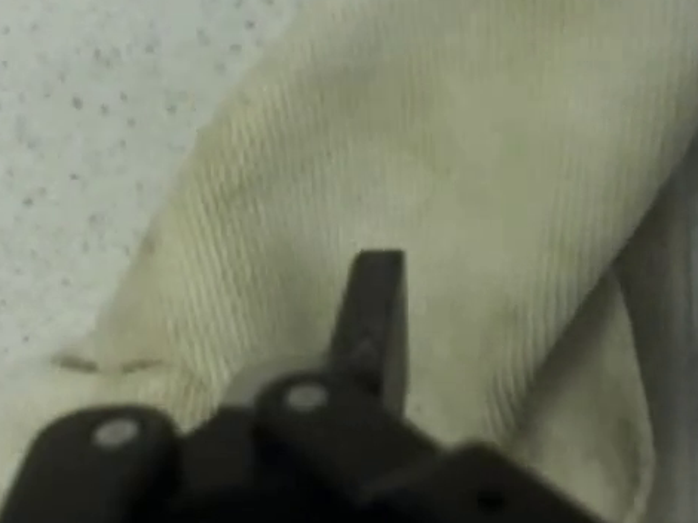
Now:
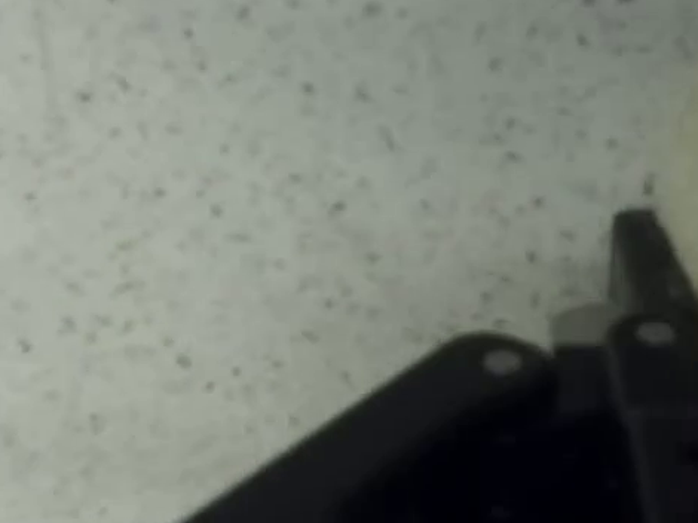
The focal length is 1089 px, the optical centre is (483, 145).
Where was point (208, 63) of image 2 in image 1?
out of view
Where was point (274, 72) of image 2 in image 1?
out of view
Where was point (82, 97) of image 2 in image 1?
out of view
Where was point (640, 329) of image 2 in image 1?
on the gripper
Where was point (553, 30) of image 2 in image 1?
out of view
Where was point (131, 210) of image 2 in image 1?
out of view
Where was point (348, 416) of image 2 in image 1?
on the gripper
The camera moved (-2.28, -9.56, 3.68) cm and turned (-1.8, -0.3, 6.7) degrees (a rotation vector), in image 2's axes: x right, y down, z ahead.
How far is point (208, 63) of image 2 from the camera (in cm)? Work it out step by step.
Match in image 1: out of view, so can't triangulate
Depth by eye ≈ 16.4 cm
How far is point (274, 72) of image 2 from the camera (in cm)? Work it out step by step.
Match in image 1: out of view, so can't triangulate
Depth by eye ≈ 16.5 cm
